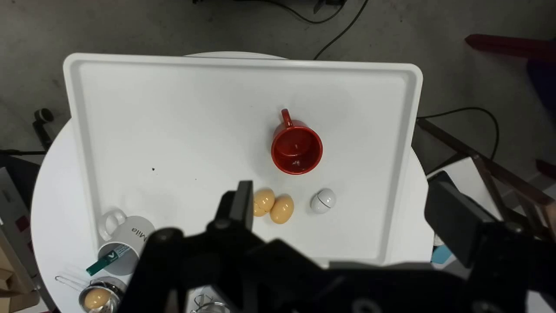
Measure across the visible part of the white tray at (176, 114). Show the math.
True size ≈ 65.3 cm
Edge pixels: (78, 153), (405, 164)
Apparent size = √((405 − 78)² + (164 − 153)²) = 327 px
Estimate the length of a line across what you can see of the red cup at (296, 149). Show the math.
True size ≈ 9.9 cm
Edge pixels: (274, 132), (316, 165)
Apparent size = √((316 − 274)² + (165 − 132)²) = 53 px
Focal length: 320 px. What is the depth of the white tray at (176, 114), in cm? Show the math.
Depth = focal length × true size / apparent size = 320 × 65.3 / 327 = 63.9 cm
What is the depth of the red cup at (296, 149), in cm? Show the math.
Depth = focal length × true size / apparent size = 320 × 9.9 / 53 = 59.8 cm
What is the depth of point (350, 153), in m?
0.650
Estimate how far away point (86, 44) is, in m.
1.420
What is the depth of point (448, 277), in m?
0.094
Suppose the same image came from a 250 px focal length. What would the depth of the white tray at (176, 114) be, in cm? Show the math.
Depth = focal length × true size / apparent size = 250 × 65.3 / 327 = 49.9 cm
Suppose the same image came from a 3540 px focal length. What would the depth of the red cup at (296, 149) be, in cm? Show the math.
Depth = focal length × true size / apparent size = 3540 × 9.9 / 53 = 661.2 cm
